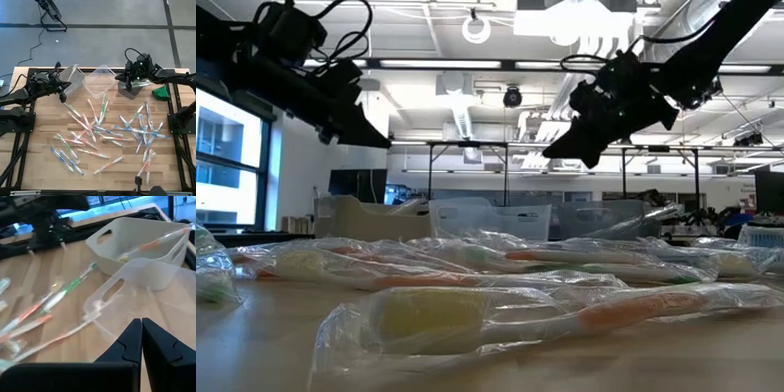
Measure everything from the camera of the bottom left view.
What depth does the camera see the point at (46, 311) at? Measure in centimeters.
The depth is 38.7 centimeters.

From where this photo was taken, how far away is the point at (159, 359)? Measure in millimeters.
Somewhere near 64 millimeters.

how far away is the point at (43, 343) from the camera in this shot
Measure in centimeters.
Roughly 33.0 centimeters.

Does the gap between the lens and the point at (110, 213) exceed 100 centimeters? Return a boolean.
false

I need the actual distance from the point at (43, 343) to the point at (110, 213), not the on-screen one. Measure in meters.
0.566 meters

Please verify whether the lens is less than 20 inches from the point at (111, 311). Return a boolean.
true

